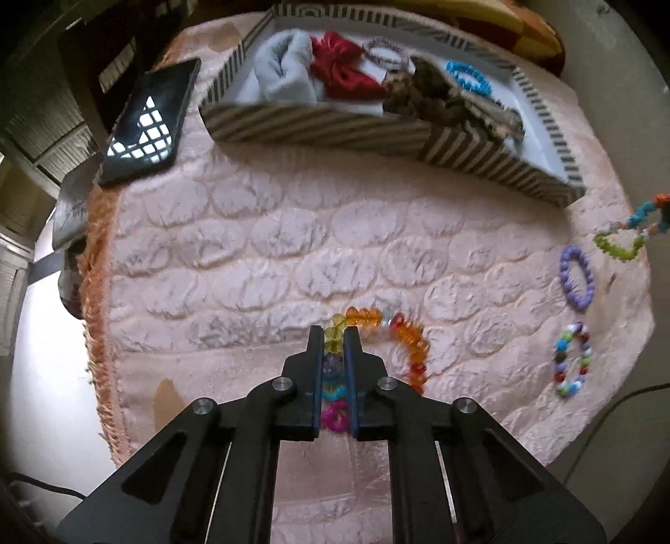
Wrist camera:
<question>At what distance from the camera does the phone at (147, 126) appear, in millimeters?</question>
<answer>145mm.</answer>
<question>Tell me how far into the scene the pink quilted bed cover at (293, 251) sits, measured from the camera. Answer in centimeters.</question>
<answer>14.0cm.</answer>
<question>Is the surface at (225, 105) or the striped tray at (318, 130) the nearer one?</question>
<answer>The surface at (225, 105).</answer>
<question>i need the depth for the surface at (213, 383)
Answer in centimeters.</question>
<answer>11.7cm.</answer>
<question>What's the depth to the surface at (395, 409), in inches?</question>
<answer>2.5in.</answer>
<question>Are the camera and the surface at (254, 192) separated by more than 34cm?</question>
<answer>Nope.</answer>
